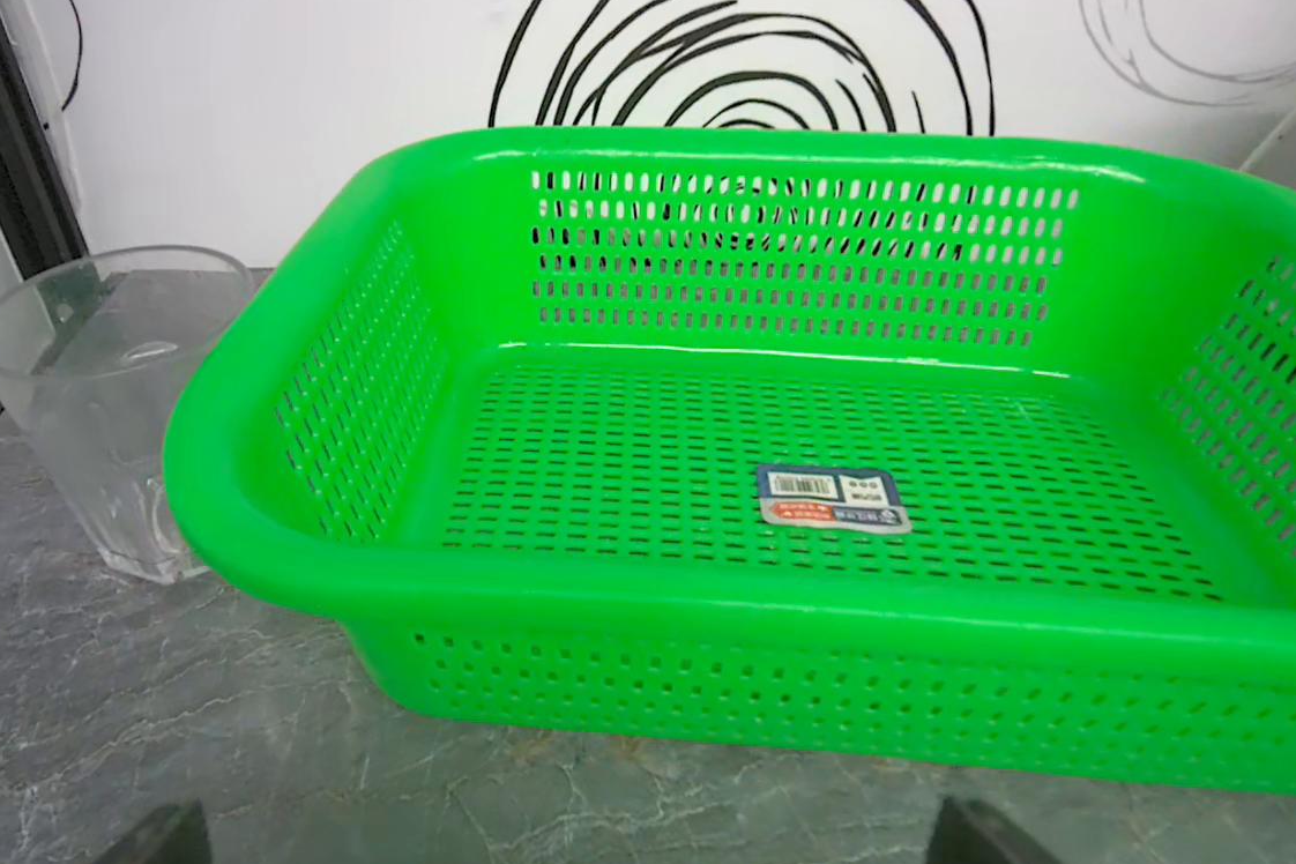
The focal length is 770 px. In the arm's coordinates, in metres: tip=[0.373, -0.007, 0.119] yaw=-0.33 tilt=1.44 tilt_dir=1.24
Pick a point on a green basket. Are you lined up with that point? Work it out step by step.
Green basket: pixel (783, 620)
Spot straight below the gripper: below the picture
Gap right in the picture ≈ 0.042 m
Gap up in the picture ≈ 0.050 m
Picture right, in the arm's axes = (cos(yaw), sin(yaw)) = (cos(-0.33), sin(-0.33)) = (0.946, -0.324)
Picture up, in the arm's axes = (-sin(yaw), cos(yaw)) = (0.324, 0.946)
Move = gap right * picture right + gap up * picture up = 0.042 * (0.946, -0.324) + 0.050 * (0.324, 0.946) = (0.056, 0.034) m
New position = tip + move = (0.373, -0.007) + (0.056, 0.034) = (0.429, 0.027) m
Distance to move = sqrt(0.056^2 + 0.034^2) = 0.066 m
Lined up (within 0.02 m)? 0.066 >= 0.02, so no
